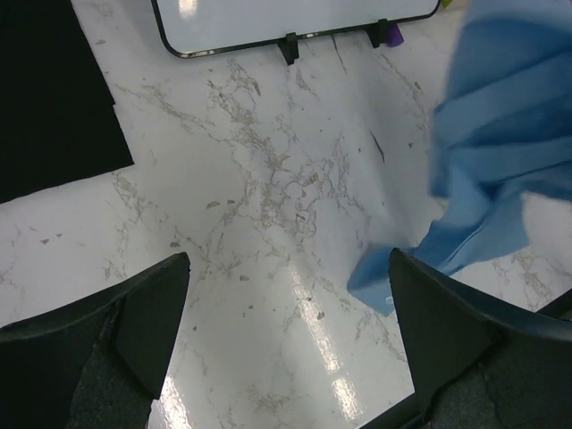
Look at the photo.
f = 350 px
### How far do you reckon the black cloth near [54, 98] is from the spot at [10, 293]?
20.2 cm

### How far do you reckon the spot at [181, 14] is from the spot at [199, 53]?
4.2 cm

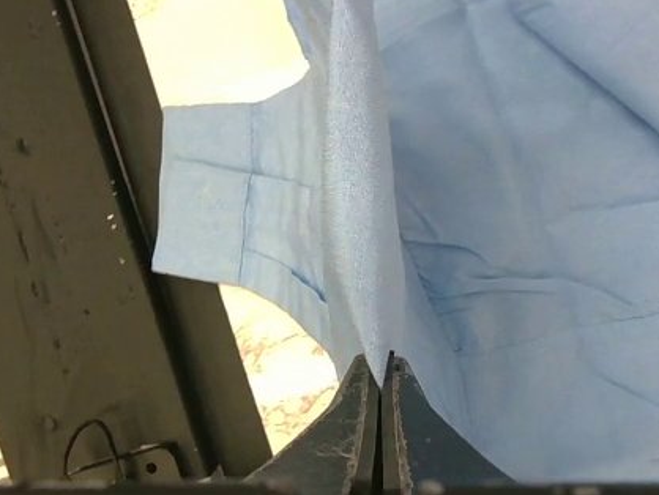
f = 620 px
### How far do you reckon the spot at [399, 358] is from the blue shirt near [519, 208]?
20.9 cm

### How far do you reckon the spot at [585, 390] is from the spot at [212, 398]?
21.0 cm

